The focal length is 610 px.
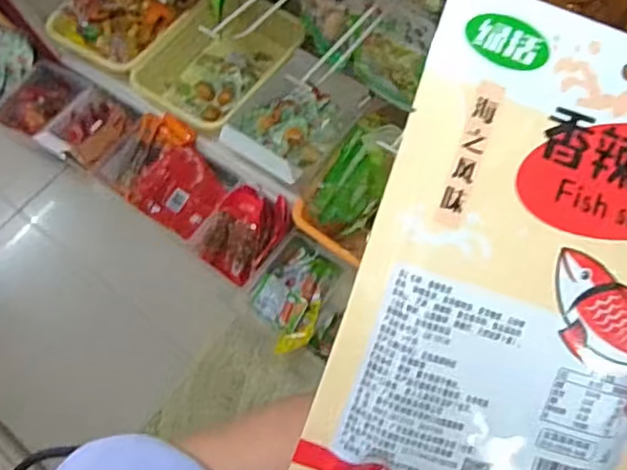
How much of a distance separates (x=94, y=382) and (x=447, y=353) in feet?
5.47

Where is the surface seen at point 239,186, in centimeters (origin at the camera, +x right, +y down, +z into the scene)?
(-15.6, -10.7, 139.0)

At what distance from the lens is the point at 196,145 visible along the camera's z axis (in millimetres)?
1451

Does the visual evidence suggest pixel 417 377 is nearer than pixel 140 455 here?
Yes

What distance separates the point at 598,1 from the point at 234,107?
2.997 ft

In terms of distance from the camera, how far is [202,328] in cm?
152.1

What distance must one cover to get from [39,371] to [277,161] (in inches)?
35.25

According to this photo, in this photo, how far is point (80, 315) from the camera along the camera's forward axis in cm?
177.3

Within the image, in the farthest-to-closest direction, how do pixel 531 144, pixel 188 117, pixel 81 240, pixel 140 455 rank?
pixel 81 240, pixel 188 117, pixel 140 455, pixel 531 144

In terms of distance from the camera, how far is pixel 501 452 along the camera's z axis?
0.27 m

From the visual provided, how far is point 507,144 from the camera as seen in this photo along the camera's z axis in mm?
255

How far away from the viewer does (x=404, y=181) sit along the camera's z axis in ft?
0.86

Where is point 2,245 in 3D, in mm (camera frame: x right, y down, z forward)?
(-770, 25, 1687)

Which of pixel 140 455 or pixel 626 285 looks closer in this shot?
pixel 626 285

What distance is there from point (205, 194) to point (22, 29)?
22.95 inches

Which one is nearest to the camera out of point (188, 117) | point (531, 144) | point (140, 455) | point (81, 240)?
point (531, 144)

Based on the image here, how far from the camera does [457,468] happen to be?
0.894 feet

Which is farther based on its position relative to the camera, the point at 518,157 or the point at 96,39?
the point at 96,39

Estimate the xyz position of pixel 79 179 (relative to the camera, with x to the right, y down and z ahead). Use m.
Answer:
(-0.605, -0.147, 1.728)

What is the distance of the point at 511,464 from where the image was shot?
10.78 inches

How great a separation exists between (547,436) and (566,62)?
0.558 ft

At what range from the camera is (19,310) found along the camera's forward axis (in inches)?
67.60

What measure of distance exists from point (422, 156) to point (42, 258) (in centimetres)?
164.7
